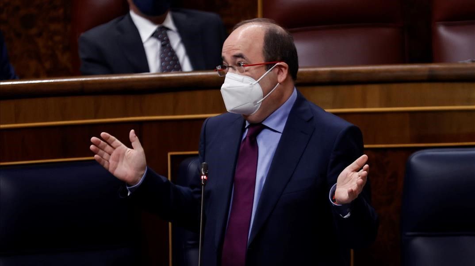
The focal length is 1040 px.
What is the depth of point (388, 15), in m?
3.598
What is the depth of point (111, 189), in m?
2.603
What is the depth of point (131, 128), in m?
2.734
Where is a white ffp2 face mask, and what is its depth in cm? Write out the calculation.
Position in the image: (243, 93)
Opposite edges: (223, 97), (278, 85)
Size in pixels = √((278 − 223)² + (97 − 85)²) = 56 px
Physical size ≈ 12.9 cm
Depth = focal length × physical size / size in pixels = 1040 × 12.9 / 56 = 239.6 cm
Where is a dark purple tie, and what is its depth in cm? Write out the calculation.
Position in the image: (166, 52)
Opposite edges: (159, 26), (172, 71)
Size in pixels = √((172 − 159)² + (71 − 26)²) = 47 px
Physical size ≈ 14.6 cm
Depth = focal length × physical size / size in pixels = 1040 × 14.6 / 47 = 323.1 cm
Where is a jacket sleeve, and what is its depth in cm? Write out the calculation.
Position in the image: (361, 205)
Opposite edges: (344, 129), (359, 247)
Size in pixels = √((359 − 344)² + (247 − 129)²) = 119 px
Physical size ≈ 25.4 cm
Depth = focal length × physical size / size in pixels = 1040 × 25.4 / 119 = 222.0 cm
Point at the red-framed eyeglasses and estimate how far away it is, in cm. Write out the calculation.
Position in the image: (239, 67)
Opposite edges: (214, 70), (283, 60)
Size in pixels = √((283 − 214)² + (70 − 60)²) = 70 px
Physical size ≈ 16.0 cm
Depth = focal length × physical size / size in pixels = 1040 × 16.0 / 70 = 237.7 cm
